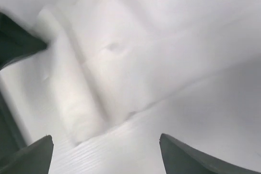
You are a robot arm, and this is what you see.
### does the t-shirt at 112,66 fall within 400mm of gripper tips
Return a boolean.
True

